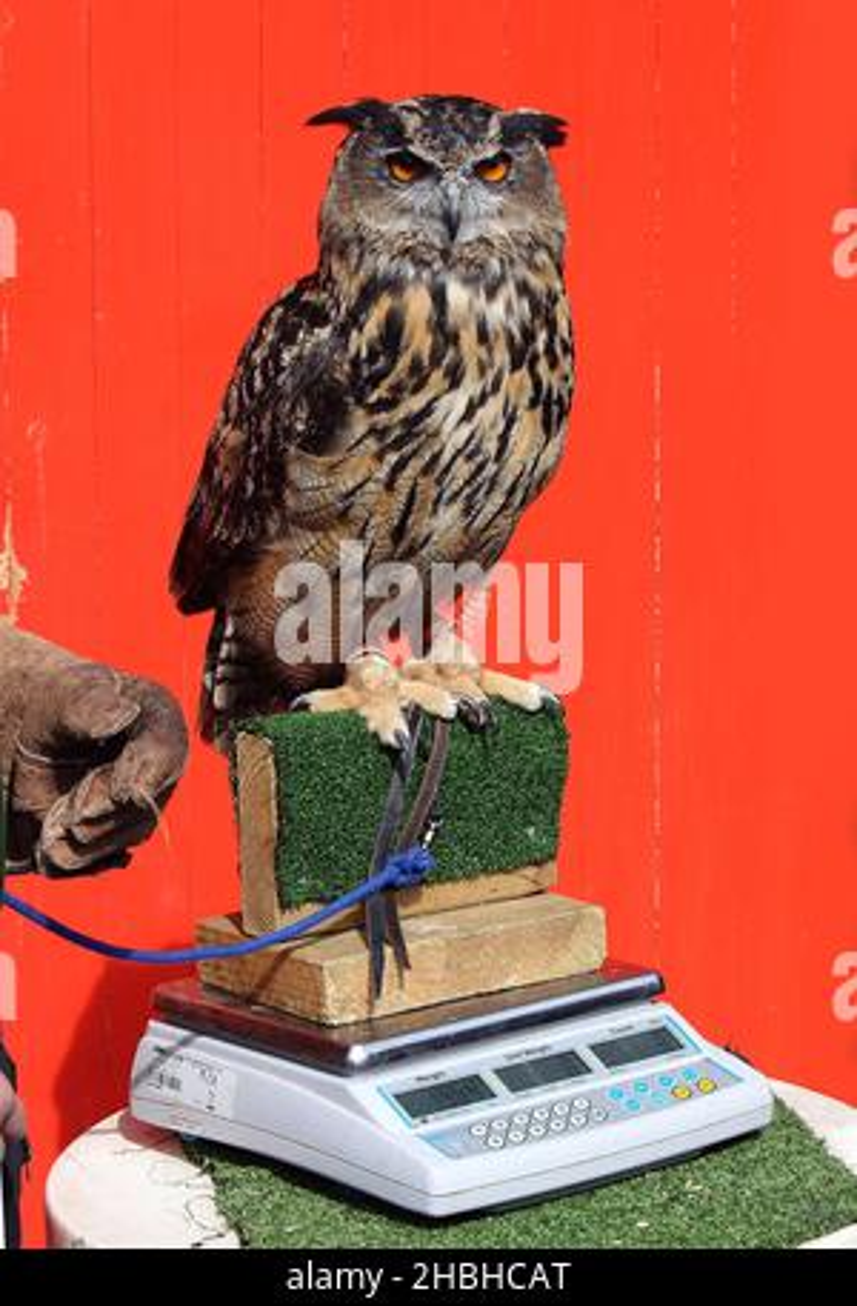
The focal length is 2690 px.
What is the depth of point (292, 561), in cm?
177.5
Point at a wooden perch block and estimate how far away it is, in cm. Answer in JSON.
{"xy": [432, 958], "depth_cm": 159.0}
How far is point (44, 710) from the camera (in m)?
1.500
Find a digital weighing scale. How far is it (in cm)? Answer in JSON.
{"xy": [452, 1090], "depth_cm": 151.5}
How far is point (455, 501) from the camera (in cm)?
174.3
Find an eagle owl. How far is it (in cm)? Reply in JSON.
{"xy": [389, 404], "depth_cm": 170.1}
